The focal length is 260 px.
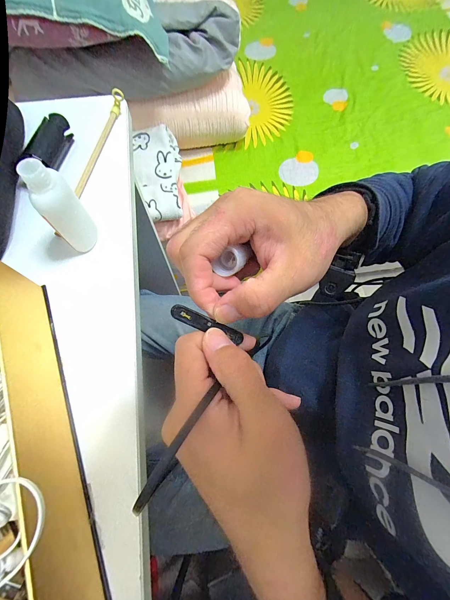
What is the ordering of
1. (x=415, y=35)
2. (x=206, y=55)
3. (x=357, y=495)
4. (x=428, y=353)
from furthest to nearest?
(x=415, y=35)
(x=206, y=55)
(x=357, y=495)
(x=428, y=353)

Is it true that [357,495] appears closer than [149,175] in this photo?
Yes

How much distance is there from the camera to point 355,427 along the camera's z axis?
0.956 feet

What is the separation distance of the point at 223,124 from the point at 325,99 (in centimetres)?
42.1

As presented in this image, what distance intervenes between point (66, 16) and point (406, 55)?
3.834 ft

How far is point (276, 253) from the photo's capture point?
6.29 inches

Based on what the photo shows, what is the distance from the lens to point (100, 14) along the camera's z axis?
17.88 inches

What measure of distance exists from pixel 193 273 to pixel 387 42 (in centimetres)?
136.3

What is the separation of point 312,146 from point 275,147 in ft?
0.36

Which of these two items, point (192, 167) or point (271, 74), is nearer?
point (192, 167)

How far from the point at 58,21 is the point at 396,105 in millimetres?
953

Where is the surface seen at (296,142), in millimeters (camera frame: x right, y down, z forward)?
(216, -476, 775)

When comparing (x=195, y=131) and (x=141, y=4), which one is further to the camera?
(x=195, y=131)

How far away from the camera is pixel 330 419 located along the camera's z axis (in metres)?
0.33

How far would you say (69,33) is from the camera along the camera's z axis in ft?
1.54

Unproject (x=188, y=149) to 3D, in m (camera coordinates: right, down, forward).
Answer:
(-0.106, -0.442, 0.754)

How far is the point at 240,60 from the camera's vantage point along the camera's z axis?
93.7cm

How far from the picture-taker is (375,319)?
28.3 cm

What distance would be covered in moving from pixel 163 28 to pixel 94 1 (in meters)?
0.13

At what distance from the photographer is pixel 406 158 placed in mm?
787

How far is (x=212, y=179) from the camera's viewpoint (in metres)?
0.72

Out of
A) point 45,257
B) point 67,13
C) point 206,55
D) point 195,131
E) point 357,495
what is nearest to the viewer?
point 45,257

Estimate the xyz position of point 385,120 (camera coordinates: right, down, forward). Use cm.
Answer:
(51.3, -57.5, 82.3)
